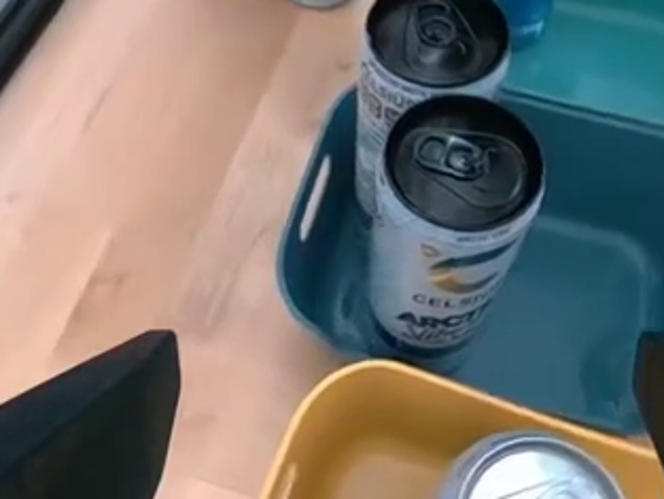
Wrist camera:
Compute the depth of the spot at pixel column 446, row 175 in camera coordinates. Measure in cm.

22.5 centimeters

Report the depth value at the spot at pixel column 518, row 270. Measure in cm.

37.6 centimeters

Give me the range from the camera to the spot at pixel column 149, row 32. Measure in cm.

46.0 centimeters

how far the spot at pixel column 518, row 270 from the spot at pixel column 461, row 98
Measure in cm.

16.5 centimeters

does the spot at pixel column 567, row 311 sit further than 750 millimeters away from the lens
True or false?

False

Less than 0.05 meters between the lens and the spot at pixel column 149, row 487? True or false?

False

